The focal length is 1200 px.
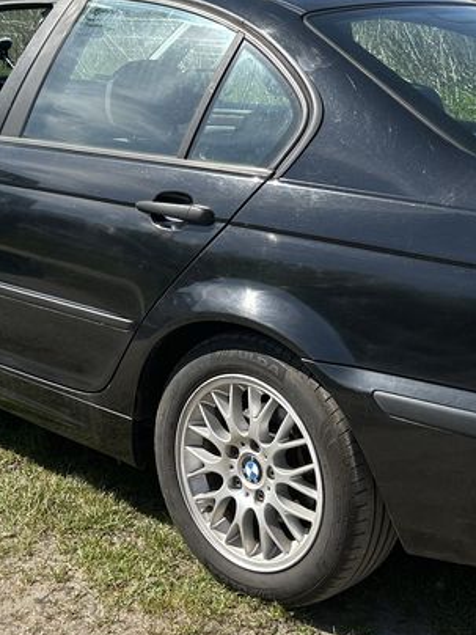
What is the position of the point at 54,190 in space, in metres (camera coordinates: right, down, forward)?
(-0.58, -0.40, 3.71)

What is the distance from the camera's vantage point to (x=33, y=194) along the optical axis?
3.78 m

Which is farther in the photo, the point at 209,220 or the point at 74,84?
the point at 74,84

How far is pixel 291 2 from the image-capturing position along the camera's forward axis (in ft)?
11.5

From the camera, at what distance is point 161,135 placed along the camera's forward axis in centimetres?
354

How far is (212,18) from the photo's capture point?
3552 millimetres

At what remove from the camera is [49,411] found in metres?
3.88

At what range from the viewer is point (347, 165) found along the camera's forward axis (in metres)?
3.07

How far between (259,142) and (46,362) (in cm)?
106

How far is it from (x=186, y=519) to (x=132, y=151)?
1095 millimetres

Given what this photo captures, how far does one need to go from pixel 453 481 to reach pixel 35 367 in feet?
5.04

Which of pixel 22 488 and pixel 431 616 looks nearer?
pixel 431 616

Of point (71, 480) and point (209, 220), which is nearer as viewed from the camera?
point (209, 220)

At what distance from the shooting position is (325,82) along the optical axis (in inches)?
127

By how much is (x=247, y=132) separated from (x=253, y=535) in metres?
1.12

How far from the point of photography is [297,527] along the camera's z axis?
324 centimetres

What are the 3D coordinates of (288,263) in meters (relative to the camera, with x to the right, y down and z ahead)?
(0.13, -0.14, 3.09)

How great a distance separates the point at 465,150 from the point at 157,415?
120 cm

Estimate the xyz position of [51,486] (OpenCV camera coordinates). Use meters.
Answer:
(-0.64, 0.57, 4.11)

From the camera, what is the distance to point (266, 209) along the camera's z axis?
3.16 meters

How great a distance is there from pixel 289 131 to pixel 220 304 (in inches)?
20.0
